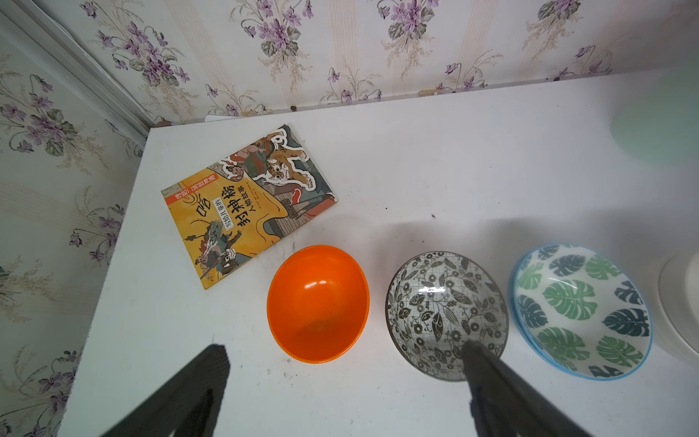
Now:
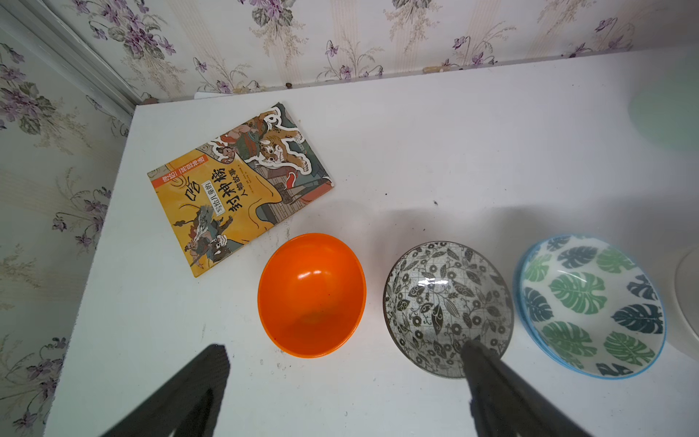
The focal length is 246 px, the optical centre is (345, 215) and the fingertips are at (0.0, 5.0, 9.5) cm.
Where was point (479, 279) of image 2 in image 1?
[476, 287]
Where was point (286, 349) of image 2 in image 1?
[294, 355]
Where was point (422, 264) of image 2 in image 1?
[422, 274]
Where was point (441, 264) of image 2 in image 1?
[439, 273]
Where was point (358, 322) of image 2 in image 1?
[362, 328]
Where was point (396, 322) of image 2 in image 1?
[398, 329]
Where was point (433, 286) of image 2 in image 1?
[432, 295]
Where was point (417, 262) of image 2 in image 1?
[417, 272]
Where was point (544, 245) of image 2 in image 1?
[535, 254]
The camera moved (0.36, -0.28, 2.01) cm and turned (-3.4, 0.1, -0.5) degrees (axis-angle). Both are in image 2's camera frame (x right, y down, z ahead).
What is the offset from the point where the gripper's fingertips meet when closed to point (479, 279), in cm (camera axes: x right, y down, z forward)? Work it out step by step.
Match in image 1: (476, 287)
Lens distortion: small
Without the rotation = (476, 287) rotated by (3.4, -0.1, 0.5) degrees = (473, 272)
Disparity in y = 272 - 279 = -7 px, too small to triangulate
Estimated depth ≈ 25.5 cm
Right of the camera ≈ 14.0 cm
Down from the camera ≈ 6.3 cm
Offset = (right, down, depth) - fingertips = (14.0, 6.3, 25.5) - (0.0, 5.0, 9.5) = (14.0, 1.3, 16.0) cm
Between the fingers? no
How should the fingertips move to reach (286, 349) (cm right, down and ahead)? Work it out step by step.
Match in image 1: (294, 355)
Lens distortion: small
Without the rotation = (294, 355) rotated by (3.4, -0.1, 0.5) degrees = (294, 336)
Disparity in y = 336 - 349 = -13 px
Pixels from centre = 336 - 215 = 121 px
Depth = (focal length · move down - pixels from centre · move ahead) / disparity = (246 · (-0.28) - 121 · 2.01) / (-13) = (-68.88 - 243.21) / (-13) = -312.09 / (-13) = 24.0 cm
Right of the camera ≈ -5.7 cm
Down from the camera ≈ 12.3 cm
Offset = (right, down, depth) - fingertips = (-5.7, 12.3, 24.0) - (0.0, 5.0, 9.5) = (-5.7, 7.3, 14.5) cm
Between the fingers? no
